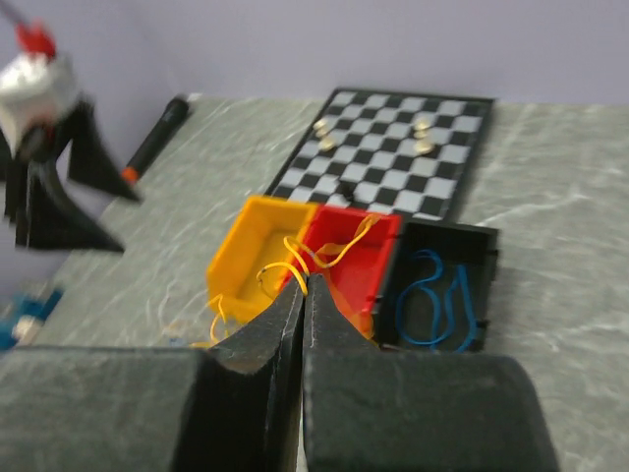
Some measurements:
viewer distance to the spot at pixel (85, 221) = 0.343 m
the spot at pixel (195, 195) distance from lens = 0.762 m
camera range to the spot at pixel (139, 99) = 0.903 m
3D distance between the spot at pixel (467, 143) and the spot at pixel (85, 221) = 0.541 m
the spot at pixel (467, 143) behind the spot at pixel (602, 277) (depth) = 0.153 m
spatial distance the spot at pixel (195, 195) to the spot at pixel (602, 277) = 0.676 m
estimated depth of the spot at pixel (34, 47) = 0.278 m
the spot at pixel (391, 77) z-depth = 0.728 m
